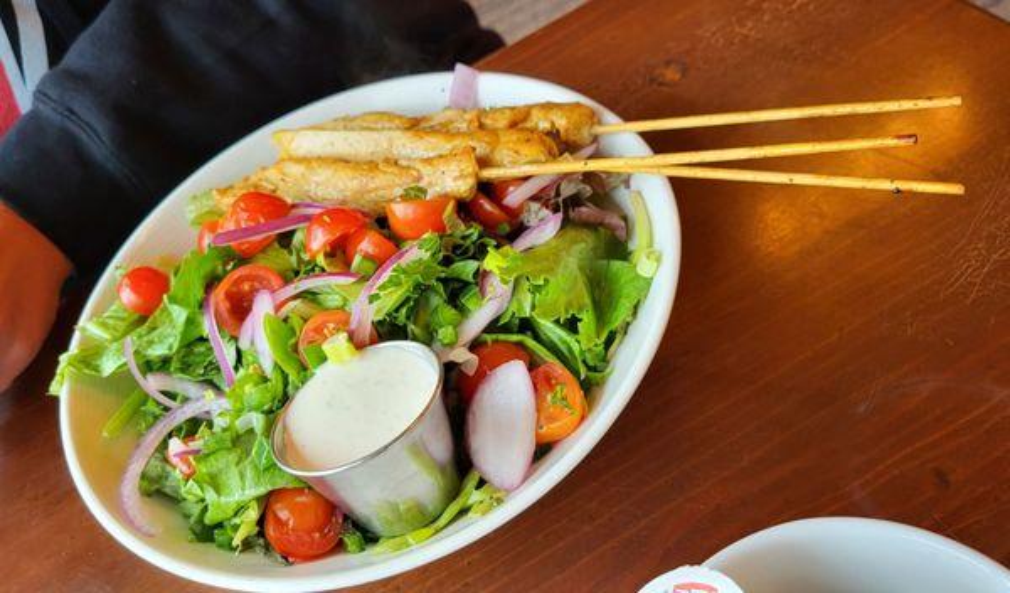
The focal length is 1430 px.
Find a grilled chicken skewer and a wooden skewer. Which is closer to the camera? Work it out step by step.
Grilled chicken skewer: at (472, 120), depth ≈ 57.7 cm
Wooden skewer: at (696, 155), depth ≈ 49.6 cm
Compare the depths: 49.6 < 57.7
Answer: wooden skewer
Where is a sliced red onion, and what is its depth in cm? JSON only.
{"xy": [147, 454], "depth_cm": 54.1}
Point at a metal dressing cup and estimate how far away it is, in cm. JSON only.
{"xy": [391, 467], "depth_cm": 47.1}
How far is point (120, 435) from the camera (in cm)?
55.3
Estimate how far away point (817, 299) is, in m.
0.51
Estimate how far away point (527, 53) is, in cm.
64.1
